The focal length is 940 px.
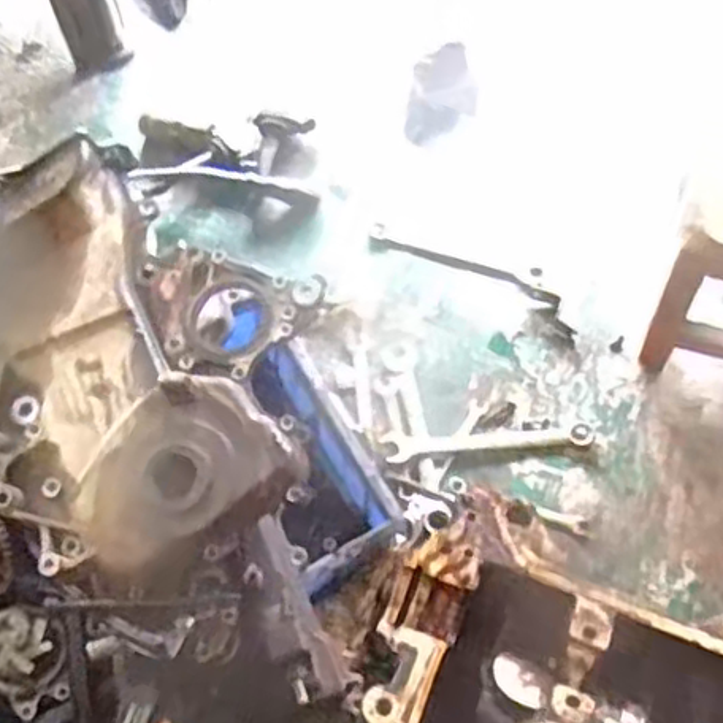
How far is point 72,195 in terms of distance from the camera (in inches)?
33.80

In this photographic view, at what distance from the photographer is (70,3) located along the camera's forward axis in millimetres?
1228

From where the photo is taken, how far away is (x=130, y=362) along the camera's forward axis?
2.627 ft

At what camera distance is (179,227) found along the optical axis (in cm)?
113.1

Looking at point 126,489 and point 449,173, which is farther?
point 449,173

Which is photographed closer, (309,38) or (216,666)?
(216,666)

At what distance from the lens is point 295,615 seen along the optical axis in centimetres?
75.5

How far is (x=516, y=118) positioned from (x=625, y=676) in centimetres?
96.5

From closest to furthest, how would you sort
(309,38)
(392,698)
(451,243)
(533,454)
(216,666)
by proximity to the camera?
1. (392,698)
2. (216,666)
3. (533,454)
4. (451,243)
5. (309,38)

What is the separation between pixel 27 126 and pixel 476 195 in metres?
0.610

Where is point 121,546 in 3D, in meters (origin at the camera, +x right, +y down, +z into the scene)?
(-0.197, 0.151, 0.760)

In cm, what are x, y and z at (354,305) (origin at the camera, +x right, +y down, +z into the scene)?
(-0.9, -6.5, 109.6)

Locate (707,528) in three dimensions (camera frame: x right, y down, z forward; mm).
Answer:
(346, 167, 954)

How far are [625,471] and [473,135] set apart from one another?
19.21 inches

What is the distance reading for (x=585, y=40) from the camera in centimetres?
140.5

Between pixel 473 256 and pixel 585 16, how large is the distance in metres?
0.524

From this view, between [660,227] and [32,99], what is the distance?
83.8 centimetres

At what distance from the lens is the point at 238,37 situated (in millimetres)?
1337

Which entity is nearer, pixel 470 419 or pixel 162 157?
pixel 470 419

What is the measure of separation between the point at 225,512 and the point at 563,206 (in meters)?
0.623

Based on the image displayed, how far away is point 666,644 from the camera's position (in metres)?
0.416

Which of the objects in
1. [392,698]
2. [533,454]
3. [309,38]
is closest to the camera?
[392,698]

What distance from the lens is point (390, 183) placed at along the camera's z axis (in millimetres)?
1182
